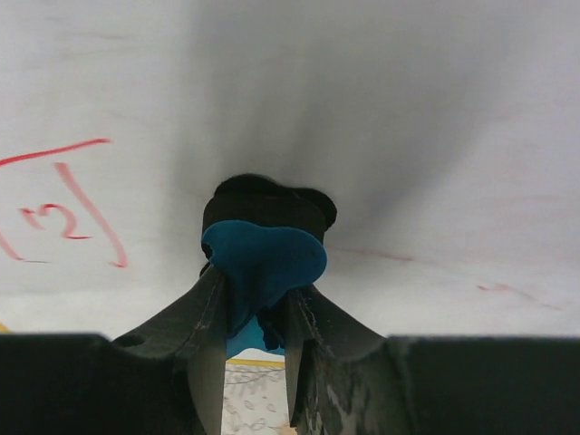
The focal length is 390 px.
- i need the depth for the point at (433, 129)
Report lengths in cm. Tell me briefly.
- Relative to the camera, the point at (433, 129) sits at a depth of 11.0 centimeters.
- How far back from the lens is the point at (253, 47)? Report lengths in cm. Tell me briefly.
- Looking through the camera, the point at (253, 47) is about 9.3 centimeters away.
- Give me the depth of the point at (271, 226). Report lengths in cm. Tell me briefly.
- In this image, the depth of the point at (271, 226) is roughly 10.9 centimeters.
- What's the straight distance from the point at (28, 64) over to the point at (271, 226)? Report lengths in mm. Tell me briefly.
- The point at (28, 64) and the point at (271, 226) are 76 millimeters apart.
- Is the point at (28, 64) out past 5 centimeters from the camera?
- yes
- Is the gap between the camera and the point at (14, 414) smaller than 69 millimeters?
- yes
